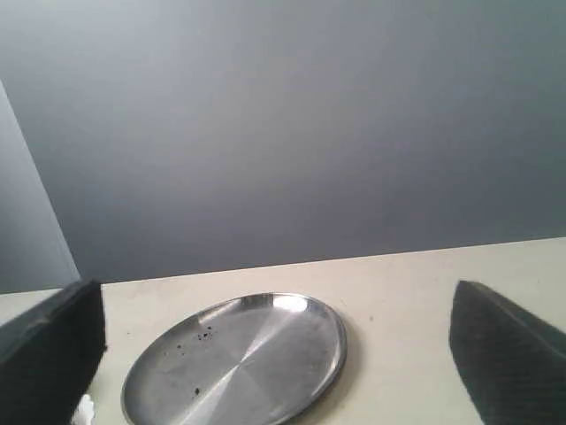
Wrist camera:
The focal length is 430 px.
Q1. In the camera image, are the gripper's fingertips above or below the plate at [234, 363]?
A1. Above

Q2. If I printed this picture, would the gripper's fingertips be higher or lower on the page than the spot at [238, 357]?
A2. Higher

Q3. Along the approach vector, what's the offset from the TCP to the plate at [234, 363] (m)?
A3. About 0.293 metres

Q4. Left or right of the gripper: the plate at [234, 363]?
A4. Left

